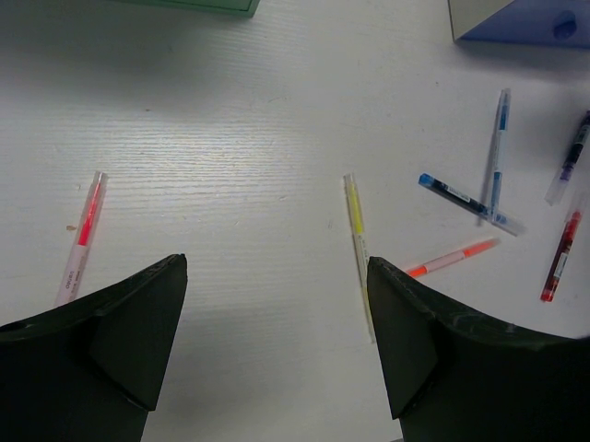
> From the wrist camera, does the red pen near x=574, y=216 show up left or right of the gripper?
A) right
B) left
A) right
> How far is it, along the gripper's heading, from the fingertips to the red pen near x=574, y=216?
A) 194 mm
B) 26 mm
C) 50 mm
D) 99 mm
A) 194 mm
